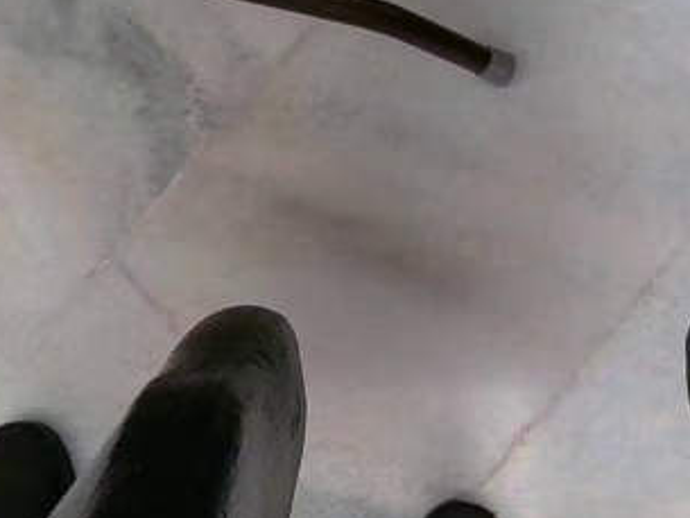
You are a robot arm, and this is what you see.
Prompt: Depth reading at the surface at [387, 168] in inches?
Response: 26.9 inches

Prompt: Tell me the distance from the camera to the tiled floor at [426, 168]. I need it in inches.
Response: 26.8 inches

Prompt: How far back from the lens is the surface at [686, 66] in inches?
Response: 26.6 inches

